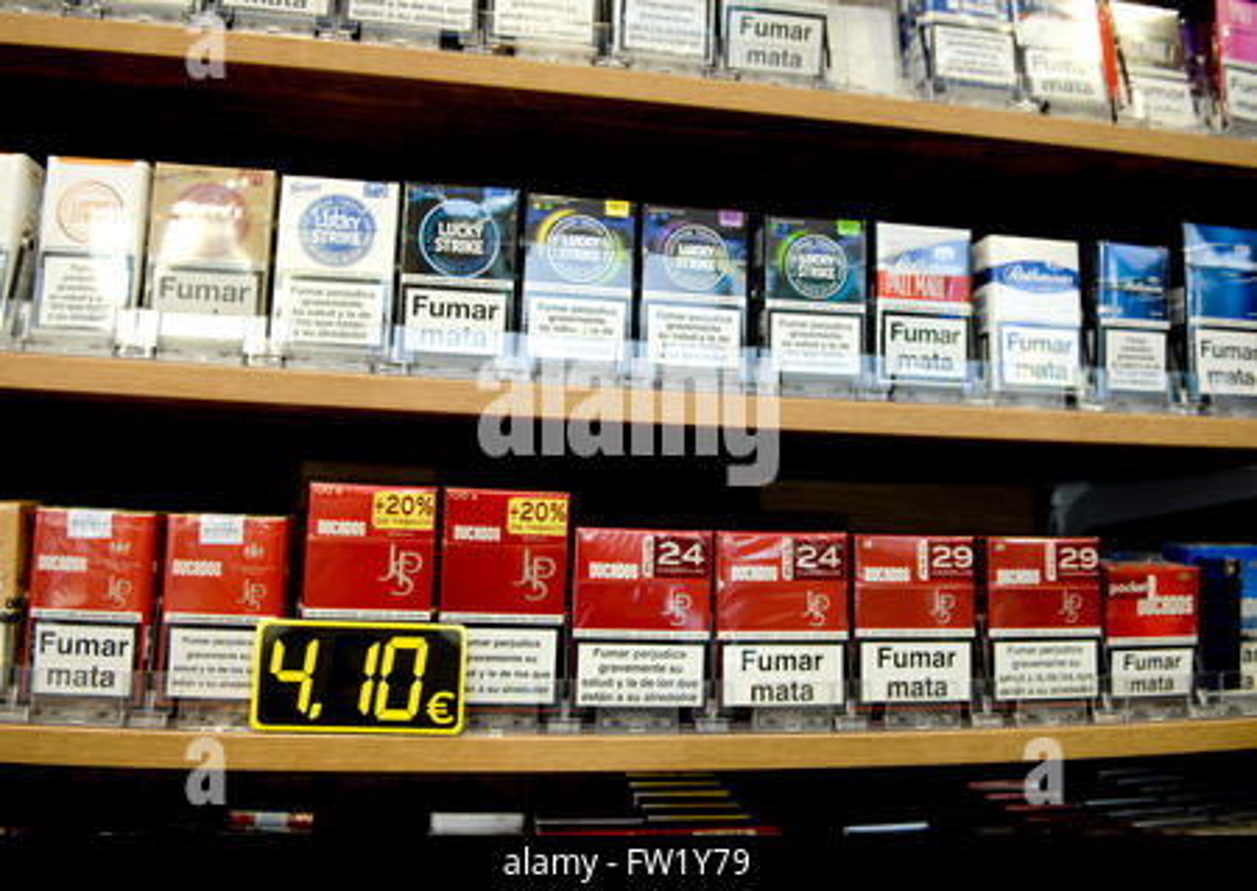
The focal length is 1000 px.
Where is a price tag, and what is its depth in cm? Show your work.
Position in the image: (358, 677)
Opposite edges: (255, 674), (462, 680)
Apparent size = √((462 - 255)² + (680 - 674)²) = 207 px
True size ≈ 9.4 cm
Distance from the camera = focal length × true size / apparent size = 1000 × 9.4 / 207 = 45.4 cm
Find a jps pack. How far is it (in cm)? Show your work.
Position in the image: (506, 590)
Opposite edges: (498, 490), (518, 705)
Apparent size = √((518 - 498)² + (705 - 490)²) = 216 px
True size ≈ 10.1 cm
Distance from the camera = focal length × true size / apparent size = 1000 × 10.1 / 216 = 46.8 cm
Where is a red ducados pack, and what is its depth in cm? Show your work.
Position in the image: (90, 599)
Opposite edges: (79, 694), (101, 512)
Apparent size = √((101 - 79)² + (694 - 512)²) = 183 px
True size ≈ 8.3 cm
Distance from the camera = focal length × true size / apparent size = 1000 × 8.3 / 183 = 45.4 cm
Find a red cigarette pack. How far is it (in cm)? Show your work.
Position in the image: (370, 551)
Opposite edges: (331, 618), (403, 487)
Apparent size = √((403 - 331)² + (618 - 487)²) = 149 px
True size ≈ 7.0 cm
Distance from the camera = focal length × true size / apparent size = 1000 × 7.0 / 149 = 47.0 cm
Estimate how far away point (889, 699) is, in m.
0.489
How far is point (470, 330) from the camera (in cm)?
48.1
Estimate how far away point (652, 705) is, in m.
0.471
